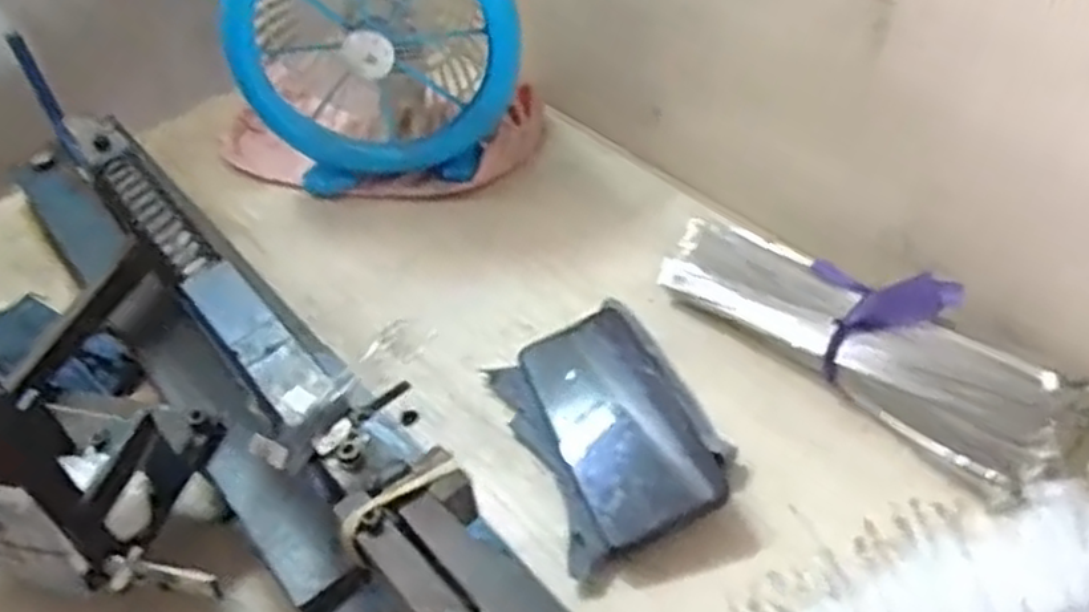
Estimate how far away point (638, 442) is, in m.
0.57
